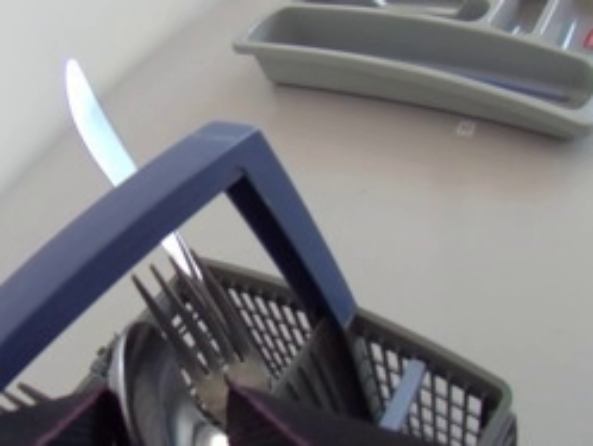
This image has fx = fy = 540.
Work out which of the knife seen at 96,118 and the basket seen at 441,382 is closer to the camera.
the basket
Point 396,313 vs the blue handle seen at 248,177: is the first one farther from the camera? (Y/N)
Y
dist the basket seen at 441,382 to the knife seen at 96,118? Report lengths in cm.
17.2 cm
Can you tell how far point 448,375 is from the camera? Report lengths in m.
0.168 m
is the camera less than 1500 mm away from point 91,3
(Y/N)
Y
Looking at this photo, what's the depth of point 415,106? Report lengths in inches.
18.2 in
